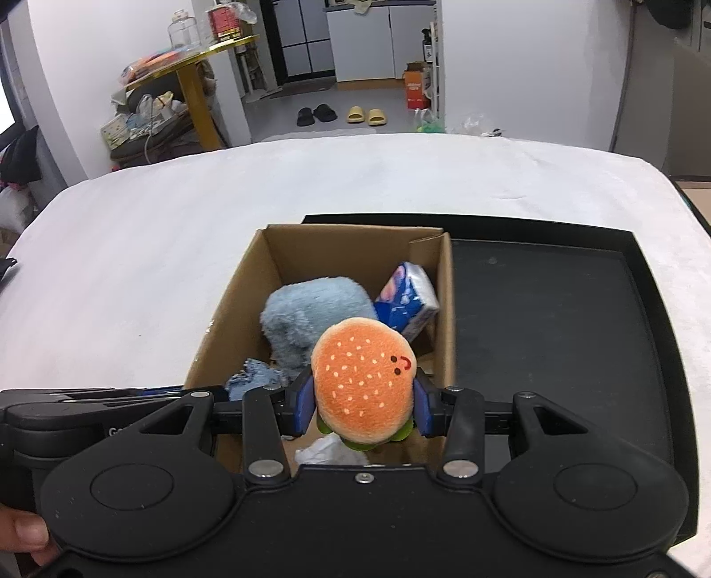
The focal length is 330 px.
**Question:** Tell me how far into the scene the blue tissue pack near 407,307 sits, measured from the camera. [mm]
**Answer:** about 230 millimeters

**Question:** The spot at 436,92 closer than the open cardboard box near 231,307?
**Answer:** no

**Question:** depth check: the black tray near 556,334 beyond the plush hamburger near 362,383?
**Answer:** yes

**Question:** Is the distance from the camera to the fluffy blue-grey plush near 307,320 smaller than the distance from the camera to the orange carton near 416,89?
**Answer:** yes

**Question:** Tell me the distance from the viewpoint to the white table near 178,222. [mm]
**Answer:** about 489 millimeters

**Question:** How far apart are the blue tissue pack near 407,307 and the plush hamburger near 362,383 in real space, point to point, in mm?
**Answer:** about 118 millimeters

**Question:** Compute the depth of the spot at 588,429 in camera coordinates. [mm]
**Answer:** about 64 millimeters

